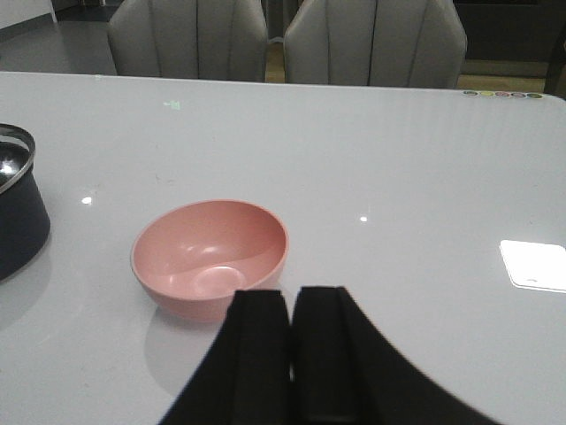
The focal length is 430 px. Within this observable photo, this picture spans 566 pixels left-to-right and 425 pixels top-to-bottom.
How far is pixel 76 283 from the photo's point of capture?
420mm

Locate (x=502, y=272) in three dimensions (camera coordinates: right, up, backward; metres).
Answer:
(0.216, -0.068, -0.427)

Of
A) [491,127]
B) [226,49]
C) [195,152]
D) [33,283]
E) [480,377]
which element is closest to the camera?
[480,377]

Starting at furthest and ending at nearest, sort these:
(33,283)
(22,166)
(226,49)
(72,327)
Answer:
(226,49) > (22,166) > (33,283) > (72,327)

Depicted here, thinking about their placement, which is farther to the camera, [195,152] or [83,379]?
[195,152]

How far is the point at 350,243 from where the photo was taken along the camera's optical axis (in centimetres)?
46.5

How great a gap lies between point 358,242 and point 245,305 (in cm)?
37.0

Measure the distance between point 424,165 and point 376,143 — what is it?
0.086 m

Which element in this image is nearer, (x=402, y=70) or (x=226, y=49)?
(x=402, y=70)

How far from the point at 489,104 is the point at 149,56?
990 mm

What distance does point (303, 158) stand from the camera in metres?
0.622

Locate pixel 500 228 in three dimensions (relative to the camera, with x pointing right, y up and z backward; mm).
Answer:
(242, -29, -483)

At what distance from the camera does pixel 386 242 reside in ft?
1.529

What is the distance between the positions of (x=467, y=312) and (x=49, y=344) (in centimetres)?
35.6

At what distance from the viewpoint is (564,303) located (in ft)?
1.287

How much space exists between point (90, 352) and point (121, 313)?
0.139 feet

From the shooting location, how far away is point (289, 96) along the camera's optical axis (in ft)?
2.713

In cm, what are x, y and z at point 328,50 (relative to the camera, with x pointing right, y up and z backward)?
(13.6, 42.7, -123.0)

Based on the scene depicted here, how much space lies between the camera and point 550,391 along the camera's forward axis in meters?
0.321

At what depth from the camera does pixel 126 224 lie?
0.498m

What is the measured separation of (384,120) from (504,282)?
1.250 ft

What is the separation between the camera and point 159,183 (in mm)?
572

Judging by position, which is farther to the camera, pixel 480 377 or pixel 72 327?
pixel 72 327
